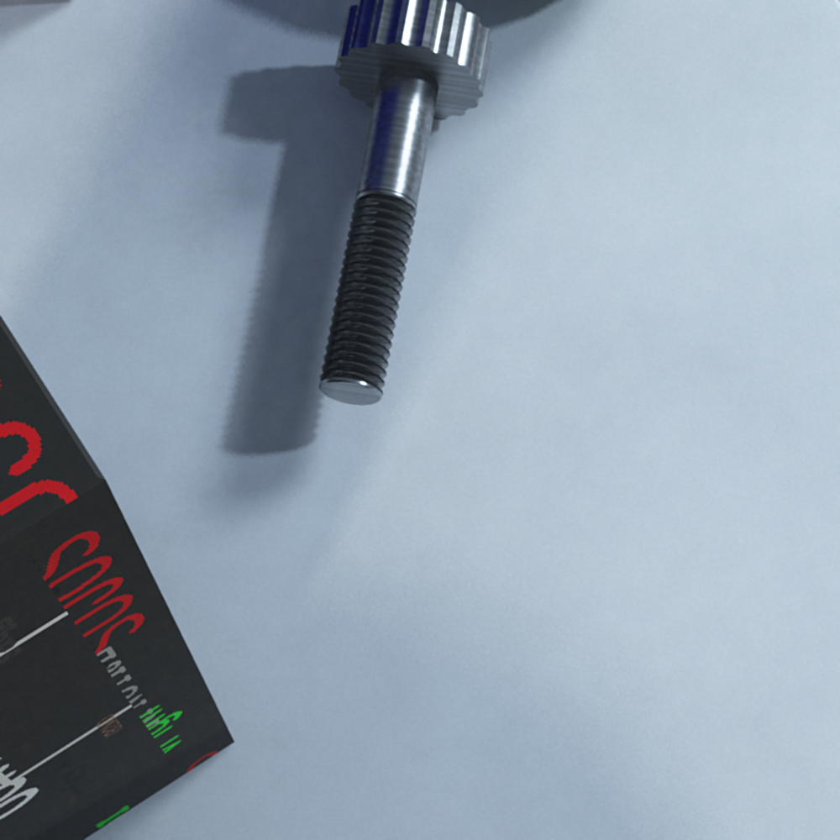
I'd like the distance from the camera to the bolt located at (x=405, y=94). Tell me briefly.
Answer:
Roughly 19.2 inches.
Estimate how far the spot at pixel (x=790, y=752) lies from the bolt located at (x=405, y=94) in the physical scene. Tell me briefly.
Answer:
Close to 7.3 inches.
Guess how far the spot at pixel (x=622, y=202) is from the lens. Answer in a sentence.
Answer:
It's 19.9 inches away.
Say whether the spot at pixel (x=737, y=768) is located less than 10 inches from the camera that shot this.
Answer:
nope
